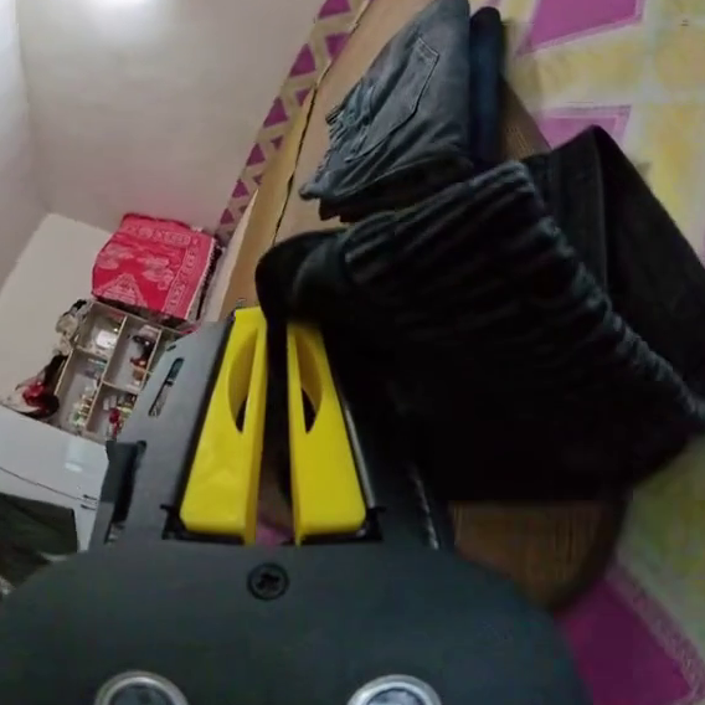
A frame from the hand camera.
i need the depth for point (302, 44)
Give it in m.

I'd estimate 1.494 meters.

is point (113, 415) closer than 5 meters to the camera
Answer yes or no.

Yes

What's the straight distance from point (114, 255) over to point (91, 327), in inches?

30.5 inches

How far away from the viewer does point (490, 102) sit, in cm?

Roughly 31.5 centimeters.

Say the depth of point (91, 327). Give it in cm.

About 284.9 centimeters from the camera.

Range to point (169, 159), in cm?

233.7 centimeters from the camera.

